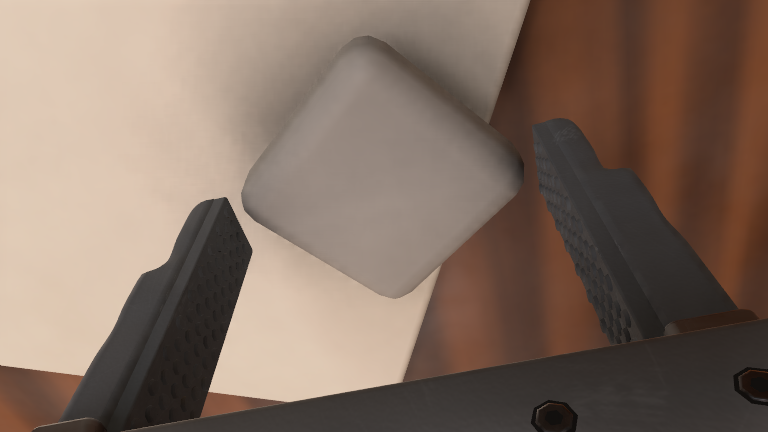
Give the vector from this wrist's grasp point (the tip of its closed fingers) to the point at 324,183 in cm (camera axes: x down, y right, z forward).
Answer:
(-0.2, -1.5, -1.0)

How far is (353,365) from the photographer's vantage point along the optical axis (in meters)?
0.232

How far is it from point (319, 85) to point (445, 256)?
5.9cm

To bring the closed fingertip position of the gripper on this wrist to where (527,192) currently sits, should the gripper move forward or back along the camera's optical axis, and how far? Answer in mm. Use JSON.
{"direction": "forward", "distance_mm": 41}

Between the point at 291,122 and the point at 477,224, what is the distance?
5.6 centimetres

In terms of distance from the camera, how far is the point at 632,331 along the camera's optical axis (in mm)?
87

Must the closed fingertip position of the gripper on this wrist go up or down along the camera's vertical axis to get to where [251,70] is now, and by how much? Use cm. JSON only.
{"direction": "up", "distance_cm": 3.6}

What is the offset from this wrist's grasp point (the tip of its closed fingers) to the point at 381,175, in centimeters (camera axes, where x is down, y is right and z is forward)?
(-0.4, 0.0, -1.1)

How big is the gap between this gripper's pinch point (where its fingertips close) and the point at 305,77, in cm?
4.2

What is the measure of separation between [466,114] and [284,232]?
0.058 metres

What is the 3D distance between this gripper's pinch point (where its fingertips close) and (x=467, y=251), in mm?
67

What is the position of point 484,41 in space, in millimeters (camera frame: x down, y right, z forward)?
(-49, 28, 159)

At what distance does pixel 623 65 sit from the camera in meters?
0.171

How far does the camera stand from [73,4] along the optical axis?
15.3 cm

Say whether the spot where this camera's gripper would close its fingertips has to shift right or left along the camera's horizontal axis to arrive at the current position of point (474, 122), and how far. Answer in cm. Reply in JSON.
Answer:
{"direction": "right", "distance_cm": 2.3}

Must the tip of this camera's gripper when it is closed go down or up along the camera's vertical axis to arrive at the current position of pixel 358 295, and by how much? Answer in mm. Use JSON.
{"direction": "down", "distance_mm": 37}

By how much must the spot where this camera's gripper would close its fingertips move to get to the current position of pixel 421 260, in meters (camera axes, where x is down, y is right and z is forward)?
(0.019, 0.011, 0.004)

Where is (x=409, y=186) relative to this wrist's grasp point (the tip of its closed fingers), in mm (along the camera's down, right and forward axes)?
(-1, 7, -9)

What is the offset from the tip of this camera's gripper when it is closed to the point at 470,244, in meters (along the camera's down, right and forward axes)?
(0.017, 0.033, 0.054)

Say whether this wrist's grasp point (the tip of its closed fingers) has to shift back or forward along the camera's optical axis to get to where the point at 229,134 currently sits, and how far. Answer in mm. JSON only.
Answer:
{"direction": "forward", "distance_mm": 20}
